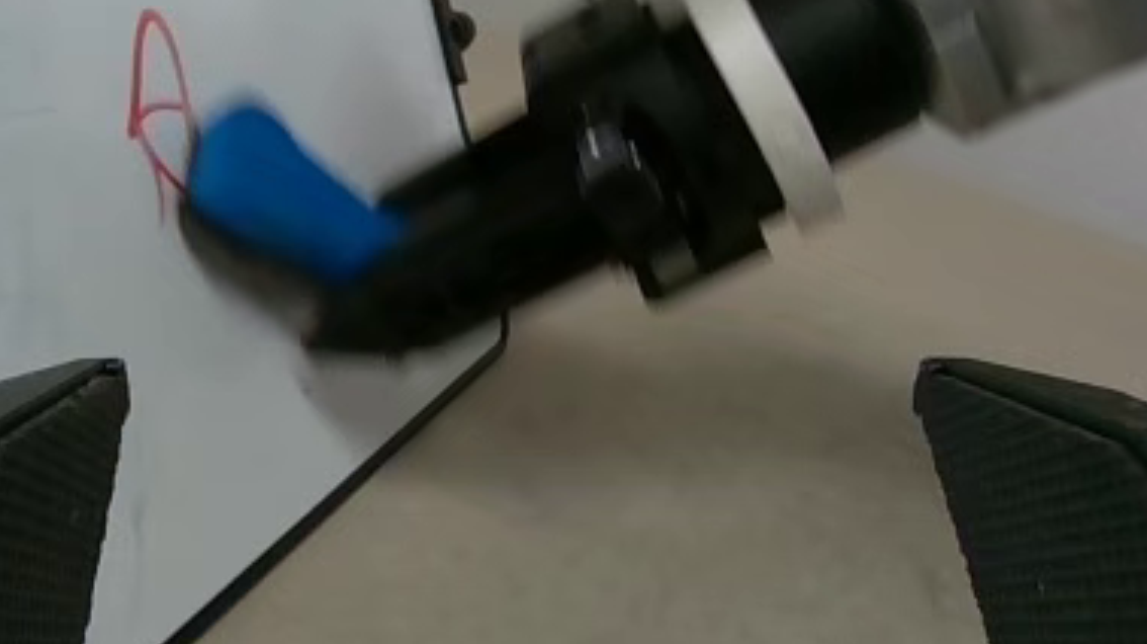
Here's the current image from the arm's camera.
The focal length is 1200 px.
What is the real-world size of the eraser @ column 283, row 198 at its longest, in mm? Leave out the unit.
45
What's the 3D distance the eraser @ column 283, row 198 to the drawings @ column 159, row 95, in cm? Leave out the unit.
3
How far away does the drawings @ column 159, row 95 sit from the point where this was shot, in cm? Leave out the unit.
25
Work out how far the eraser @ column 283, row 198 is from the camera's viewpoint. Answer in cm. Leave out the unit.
25
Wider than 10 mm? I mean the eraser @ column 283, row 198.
Yes
